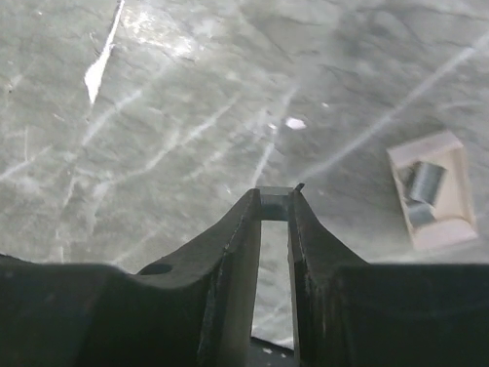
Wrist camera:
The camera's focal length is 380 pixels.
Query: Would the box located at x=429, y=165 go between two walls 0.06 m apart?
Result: yes
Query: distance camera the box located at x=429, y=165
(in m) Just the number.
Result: 0.181
